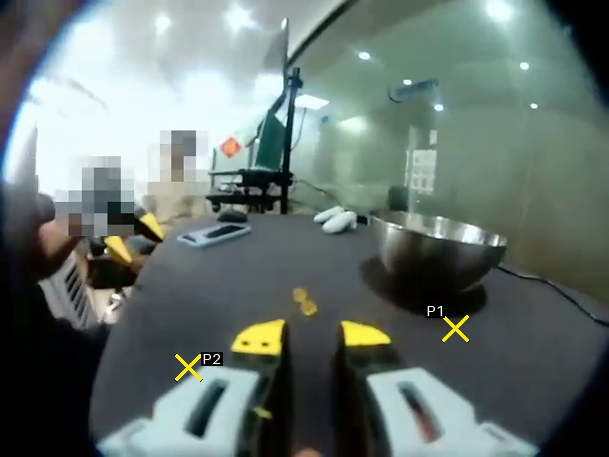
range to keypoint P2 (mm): 98
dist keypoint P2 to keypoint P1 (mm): 245
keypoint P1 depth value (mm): 153
